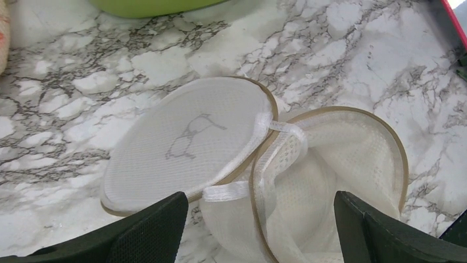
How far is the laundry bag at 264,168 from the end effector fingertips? The separation between the fingertips and the laundry bag at 264,168 measures 0.038 meters.
